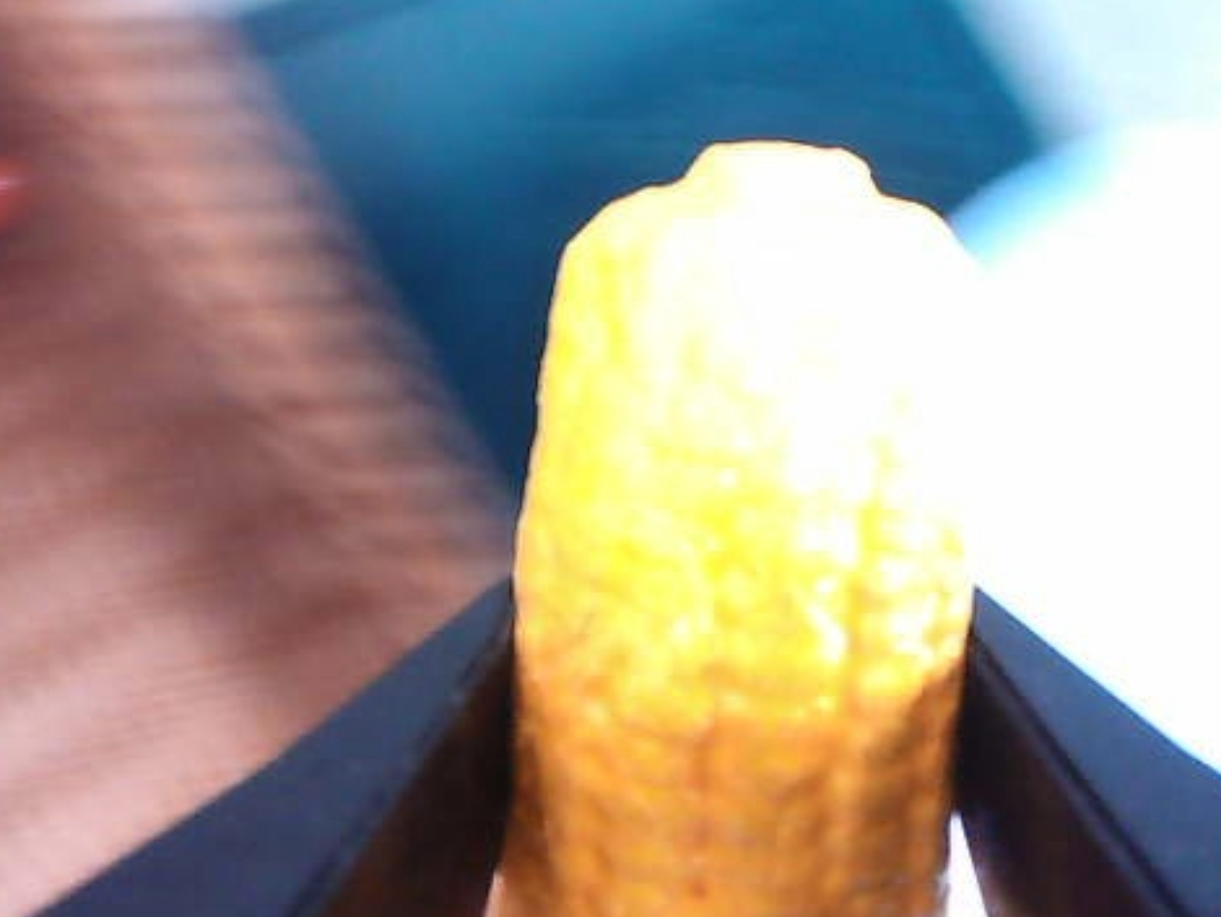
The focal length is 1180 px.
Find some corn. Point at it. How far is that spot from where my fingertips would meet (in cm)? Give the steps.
Where the fingertips would meet: at (742, 607), depth ≈ 12.3 cm
Corn: at (741, 557), depth ≈ 8.4 cm
Forward = object depth - fingertip depth = 8.4 - 12.3 = -3.9 cm
Right of the fingertips ≈ 0.0 cm
Down from the fingertips ≈ -1.3 cm
Distance = sqrt(forward^2 + right^2 + down^2) = sqrt((-3.9)^2 + 0.0^2 + (-1.3)^2) = 4.1 cm
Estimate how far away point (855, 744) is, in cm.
8.6
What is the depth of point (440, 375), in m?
0.29
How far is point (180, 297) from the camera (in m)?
0.24
